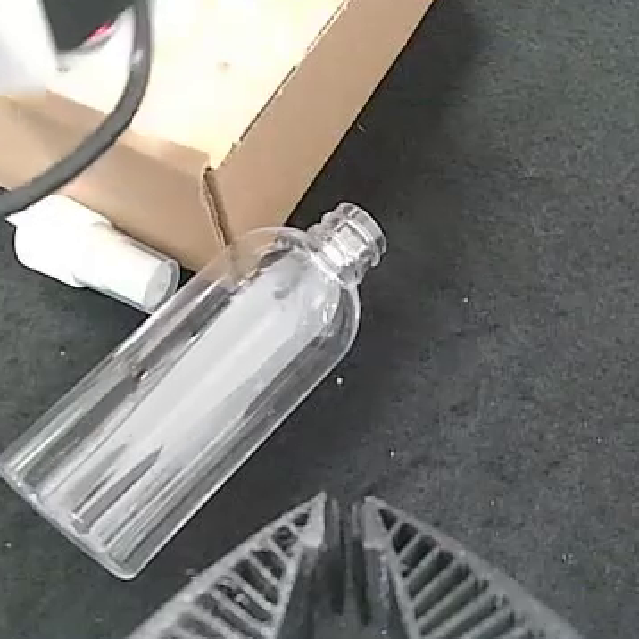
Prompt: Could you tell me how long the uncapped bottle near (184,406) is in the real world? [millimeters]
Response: approximately 101 millimeters

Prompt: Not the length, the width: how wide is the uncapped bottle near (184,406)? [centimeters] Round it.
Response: approximately 4 centimeters

